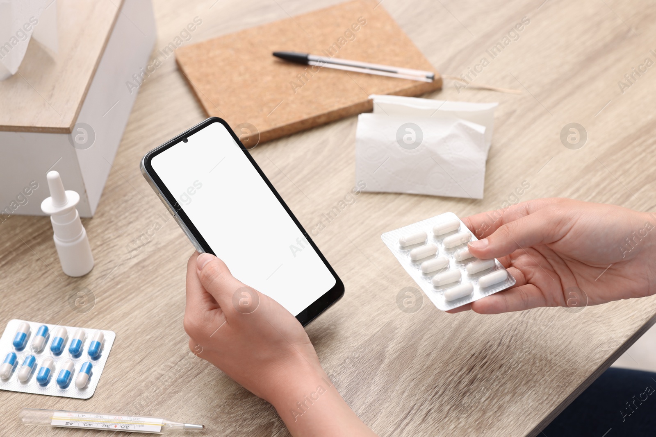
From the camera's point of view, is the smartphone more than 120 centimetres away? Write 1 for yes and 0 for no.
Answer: 0
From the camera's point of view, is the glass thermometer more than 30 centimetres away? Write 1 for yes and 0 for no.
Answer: 1
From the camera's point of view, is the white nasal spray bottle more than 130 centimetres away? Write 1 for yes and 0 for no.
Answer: 0
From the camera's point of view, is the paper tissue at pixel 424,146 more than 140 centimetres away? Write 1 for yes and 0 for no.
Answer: 0
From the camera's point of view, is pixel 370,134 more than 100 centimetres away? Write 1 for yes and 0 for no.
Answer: 0
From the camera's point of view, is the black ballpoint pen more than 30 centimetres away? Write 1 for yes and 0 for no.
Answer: 1
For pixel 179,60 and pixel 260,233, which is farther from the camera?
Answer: pixel 179,60
